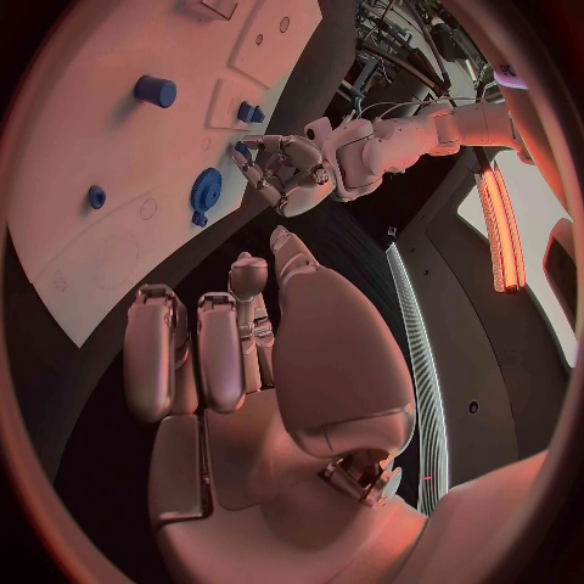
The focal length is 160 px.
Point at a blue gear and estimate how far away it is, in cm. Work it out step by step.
Location: (206, 191)
Edge pixels: (192, 219), (216, 170)
Size in the image = √((216 - 192)² + (219 - 170)²) = 55 px
Physical size ≈ 7.5 cm
Depth = focal length × physical size / size in the image = 160 × 7.5 / 55 = 21.8 cm
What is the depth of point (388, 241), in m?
2.932
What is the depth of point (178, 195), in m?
0.176
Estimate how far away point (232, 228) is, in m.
0.445
